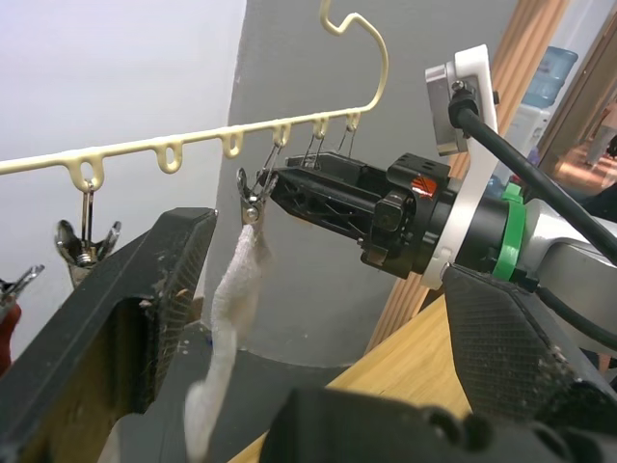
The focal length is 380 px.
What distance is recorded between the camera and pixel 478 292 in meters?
0.089

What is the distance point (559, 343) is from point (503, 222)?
13.1 cm

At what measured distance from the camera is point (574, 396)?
0.203 ft

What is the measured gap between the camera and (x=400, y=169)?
190mm

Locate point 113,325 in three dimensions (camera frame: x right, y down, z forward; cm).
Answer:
(-3.1, 1.5, 6.2)

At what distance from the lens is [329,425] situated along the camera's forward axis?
0.054 metres

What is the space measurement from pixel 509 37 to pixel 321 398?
76.6 cm

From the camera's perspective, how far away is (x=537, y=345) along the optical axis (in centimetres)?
6.8

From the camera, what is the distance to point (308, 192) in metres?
0.190

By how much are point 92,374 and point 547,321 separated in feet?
0.266

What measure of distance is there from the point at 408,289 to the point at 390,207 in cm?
62.6

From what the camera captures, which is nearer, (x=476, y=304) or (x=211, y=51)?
(x=476, y=304)

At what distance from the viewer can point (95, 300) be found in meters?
0.062

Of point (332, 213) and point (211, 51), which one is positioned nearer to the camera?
point (332, 213)

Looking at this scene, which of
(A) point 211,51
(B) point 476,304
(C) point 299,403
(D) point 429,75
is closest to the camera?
(C) point 299,403

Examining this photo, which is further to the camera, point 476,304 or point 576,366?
point 476,304

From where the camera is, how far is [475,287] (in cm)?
9.1

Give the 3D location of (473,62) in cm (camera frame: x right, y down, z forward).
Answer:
(7.0, -7.2, 15.7)

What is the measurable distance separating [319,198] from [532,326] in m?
0.130

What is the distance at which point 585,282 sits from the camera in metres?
0.172

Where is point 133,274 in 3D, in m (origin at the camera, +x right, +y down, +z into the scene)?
(-0.030, 0.007, 0.066)

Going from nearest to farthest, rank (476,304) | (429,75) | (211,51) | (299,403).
(299,403), (476,304), (429,75), (211,51)

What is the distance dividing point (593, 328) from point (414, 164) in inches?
4.30
